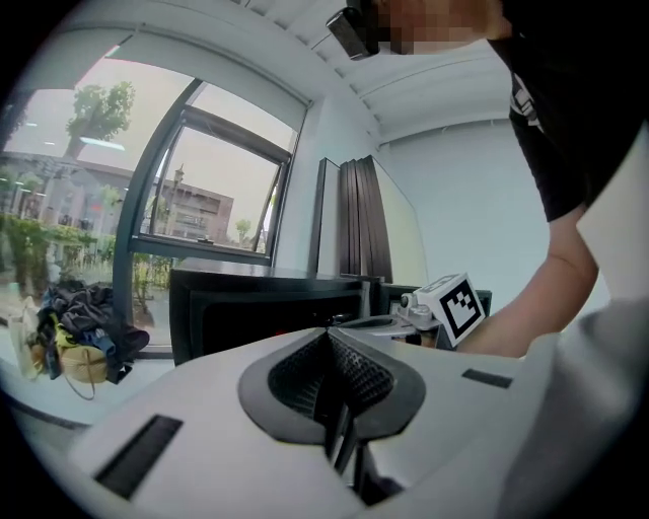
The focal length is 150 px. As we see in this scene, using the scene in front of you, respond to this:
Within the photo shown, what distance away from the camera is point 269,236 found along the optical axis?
100.8 centimetres

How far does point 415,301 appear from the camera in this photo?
18.9 centimetres

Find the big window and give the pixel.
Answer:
[153,194]

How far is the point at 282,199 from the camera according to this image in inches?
40.80

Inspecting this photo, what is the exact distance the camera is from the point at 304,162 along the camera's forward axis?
937 millimetres

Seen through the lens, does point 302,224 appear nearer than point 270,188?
Yes

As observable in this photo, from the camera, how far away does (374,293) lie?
0.313 m

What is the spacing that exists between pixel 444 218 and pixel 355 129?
1.212 meters

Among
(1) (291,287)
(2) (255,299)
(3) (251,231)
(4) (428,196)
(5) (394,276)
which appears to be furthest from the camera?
(4) (428,196)

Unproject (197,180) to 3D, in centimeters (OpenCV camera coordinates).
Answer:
(-78.9, -46.9, 72.8)

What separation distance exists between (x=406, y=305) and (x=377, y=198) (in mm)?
653

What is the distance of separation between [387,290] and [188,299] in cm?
32.7

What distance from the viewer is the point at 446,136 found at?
3.586 ft

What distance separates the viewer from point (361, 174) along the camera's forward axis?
819mm

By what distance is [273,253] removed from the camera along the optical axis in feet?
3.290

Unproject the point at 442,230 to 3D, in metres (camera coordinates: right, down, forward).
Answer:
(1.052, -0.226, 1.144)

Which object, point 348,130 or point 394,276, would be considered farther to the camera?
point 348,130

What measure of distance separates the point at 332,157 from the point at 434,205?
1.025 meters

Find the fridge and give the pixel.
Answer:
[265,309]
